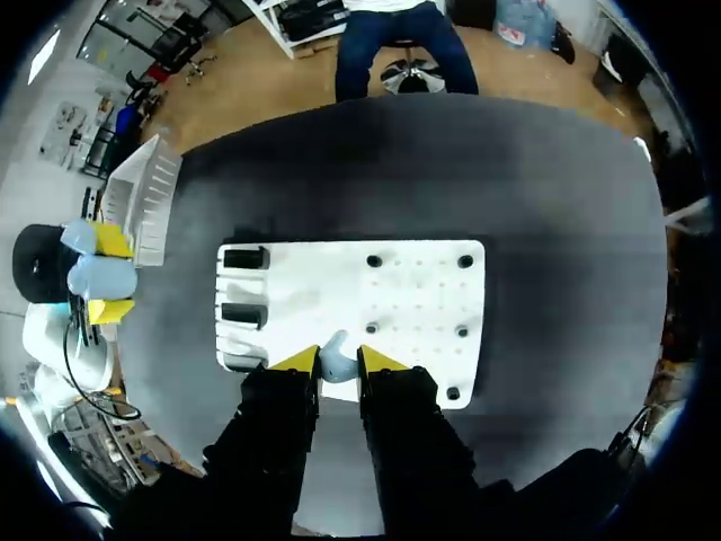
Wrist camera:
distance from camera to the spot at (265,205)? Looks like 269 mm.
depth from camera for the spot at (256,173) Approximately 280 mm.
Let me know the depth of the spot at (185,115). 1698 mm, roughly.
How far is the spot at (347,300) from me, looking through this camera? I'd estimate 220 mm.
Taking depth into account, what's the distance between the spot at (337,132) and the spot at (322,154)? Best guess: 34 mm.
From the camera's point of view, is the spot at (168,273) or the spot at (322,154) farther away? The spot at (168,273) is further away.
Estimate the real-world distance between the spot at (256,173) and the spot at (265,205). 54 mm or so.
